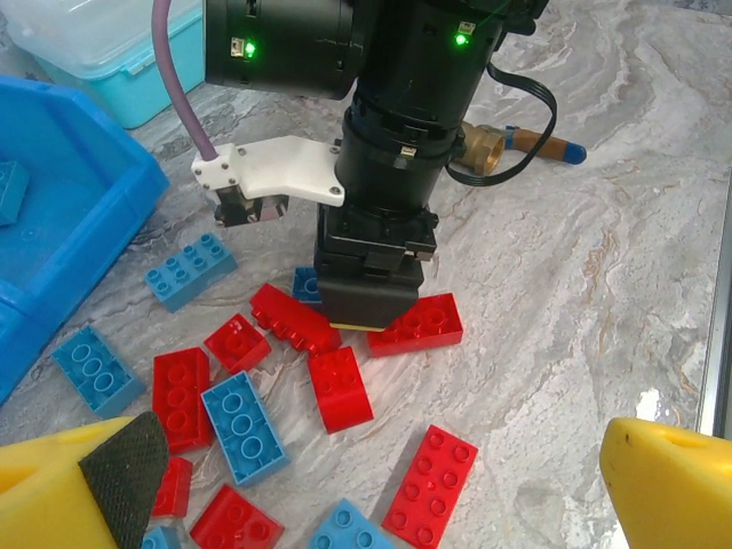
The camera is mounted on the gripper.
[request] Plotting raw top-origin pixel (x, y) centers on a standard y-up chart, which point sits nearer the chart's bottom, the brass fitting at (484, 143) or the blue brick at (108, 386)?
[A] the brass fitting [B] the blue brick
[reply] A
[request] In standard pixel coordinates, does the brass fitting at (484, 143) have a smaller x-coordinate than the blue brick at (108, 386)?
[A] no [B] yes
[reply] A
[request] Pushing it toward the image centre, which direction does the brass fitting at (484, 143) go: left or right?
[A] right [B] left
[reply] B
